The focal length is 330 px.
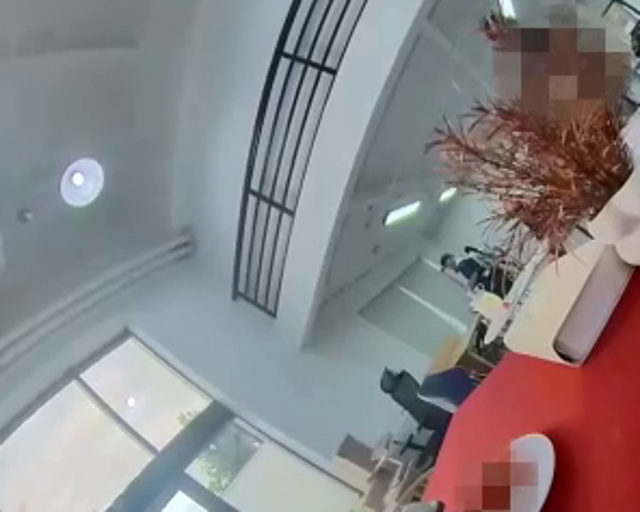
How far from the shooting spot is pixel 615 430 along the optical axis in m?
0.139

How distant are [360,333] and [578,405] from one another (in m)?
4.678

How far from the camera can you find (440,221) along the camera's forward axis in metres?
5.325

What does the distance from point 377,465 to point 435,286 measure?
3.180 metres

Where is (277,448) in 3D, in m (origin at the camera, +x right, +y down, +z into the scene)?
(-0.609, 2.099, 3.430)

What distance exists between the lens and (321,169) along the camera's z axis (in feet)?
11.187

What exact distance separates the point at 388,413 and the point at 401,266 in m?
2.533

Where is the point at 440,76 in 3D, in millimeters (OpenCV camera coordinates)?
(1176, -2100, 3556)

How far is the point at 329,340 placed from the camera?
4.556 m

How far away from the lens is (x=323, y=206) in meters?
3.543

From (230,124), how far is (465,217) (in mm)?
3616

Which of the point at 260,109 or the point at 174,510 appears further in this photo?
the point at 260,109

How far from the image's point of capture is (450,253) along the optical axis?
517.7 centimetres

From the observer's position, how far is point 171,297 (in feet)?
15.673

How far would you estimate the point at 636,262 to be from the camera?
0.229 meters

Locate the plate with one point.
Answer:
[539,456]

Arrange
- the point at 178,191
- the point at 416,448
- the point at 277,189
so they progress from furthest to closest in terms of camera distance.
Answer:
1. the point at 178,191
2. the point at 277,189
3. the point at 416,448

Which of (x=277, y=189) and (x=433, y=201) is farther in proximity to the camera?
(x=433, y=201)
